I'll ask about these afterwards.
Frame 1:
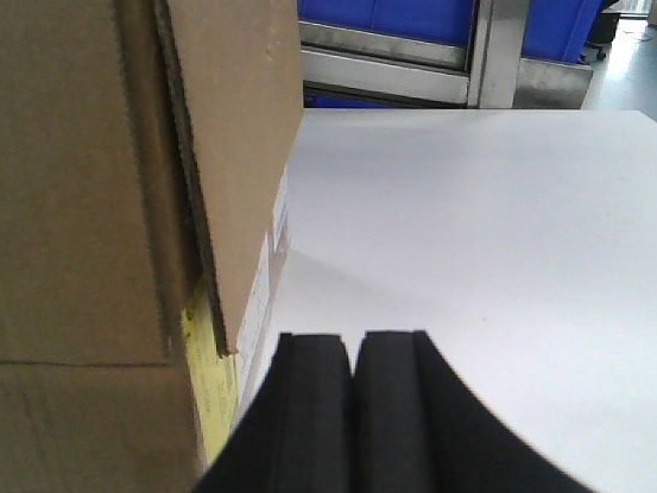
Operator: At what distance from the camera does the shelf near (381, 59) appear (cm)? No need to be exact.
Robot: 79 centimetres
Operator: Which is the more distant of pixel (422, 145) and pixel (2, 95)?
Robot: pixel (422, 145)
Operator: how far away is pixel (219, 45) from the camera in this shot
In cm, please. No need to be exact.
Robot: 19 centimetres
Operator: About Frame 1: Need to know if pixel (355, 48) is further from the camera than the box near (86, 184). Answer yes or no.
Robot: yes
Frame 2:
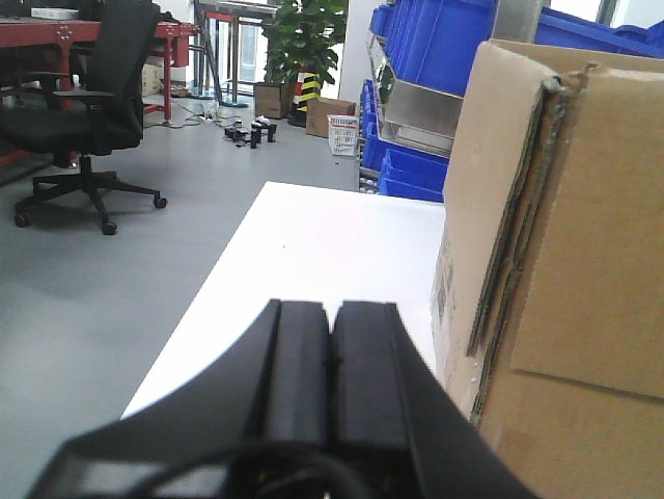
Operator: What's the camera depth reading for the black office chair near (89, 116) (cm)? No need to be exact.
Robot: 217 centimetres
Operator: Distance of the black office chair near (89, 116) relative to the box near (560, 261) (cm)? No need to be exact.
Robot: 228 centimetres
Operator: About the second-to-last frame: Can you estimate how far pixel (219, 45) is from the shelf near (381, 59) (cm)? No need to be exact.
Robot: 64 centimetres
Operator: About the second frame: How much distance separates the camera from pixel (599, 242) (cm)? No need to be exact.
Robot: 21 centimetres
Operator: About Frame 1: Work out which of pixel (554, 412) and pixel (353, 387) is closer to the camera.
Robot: pixel (353, 387)
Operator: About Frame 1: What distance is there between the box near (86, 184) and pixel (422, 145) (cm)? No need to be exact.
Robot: 56 centimetres
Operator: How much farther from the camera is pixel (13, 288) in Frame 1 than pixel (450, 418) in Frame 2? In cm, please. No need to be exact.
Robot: 10 centimetres
